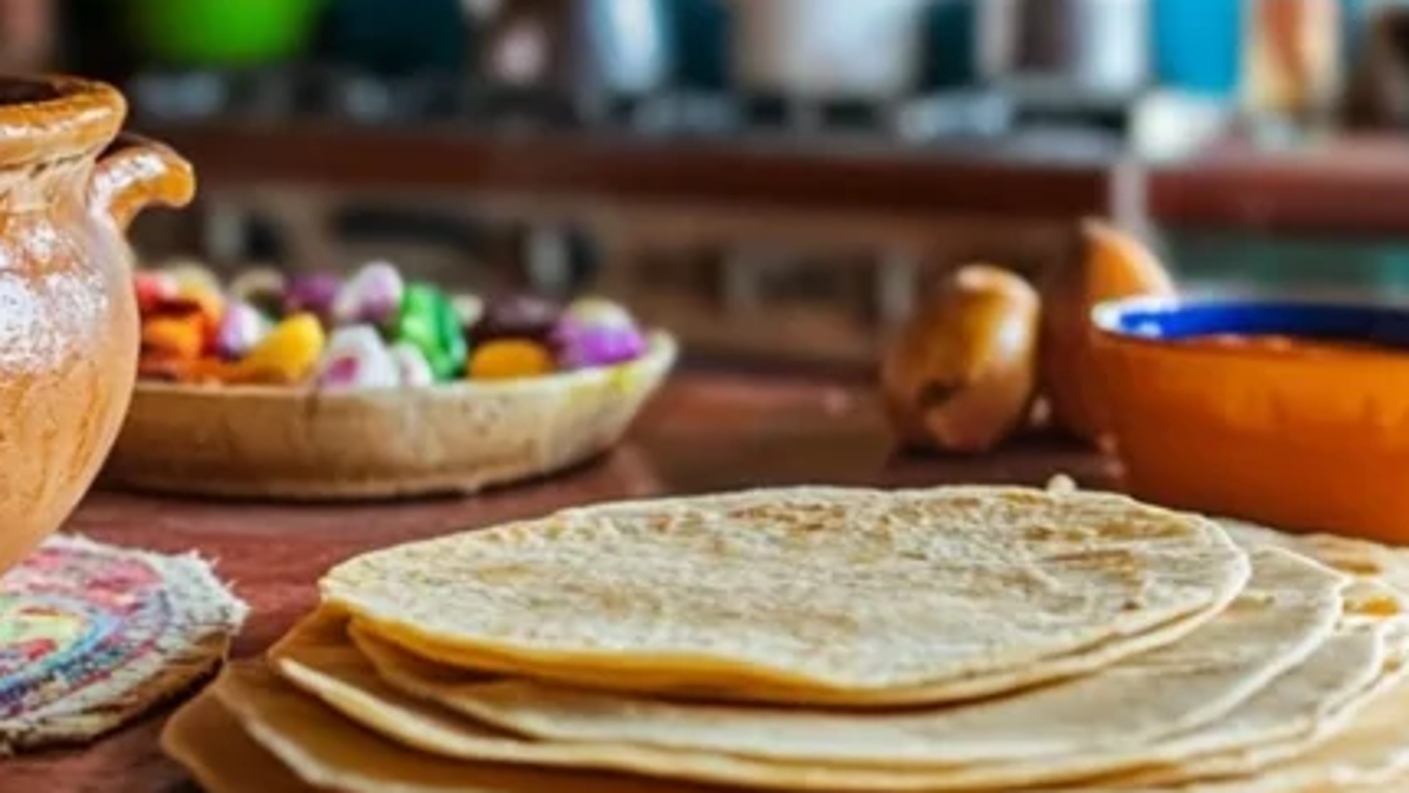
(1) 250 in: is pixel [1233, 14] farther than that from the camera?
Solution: No.
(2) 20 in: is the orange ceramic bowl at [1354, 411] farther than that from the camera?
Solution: Yes.
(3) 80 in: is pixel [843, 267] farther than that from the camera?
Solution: Yes.
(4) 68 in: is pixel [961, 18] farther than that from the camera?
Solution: Yes.
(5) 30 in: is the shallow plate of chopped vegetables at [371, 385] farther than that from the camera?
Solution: Yes.
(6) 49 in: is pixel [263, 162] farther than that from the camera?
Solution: Yes.
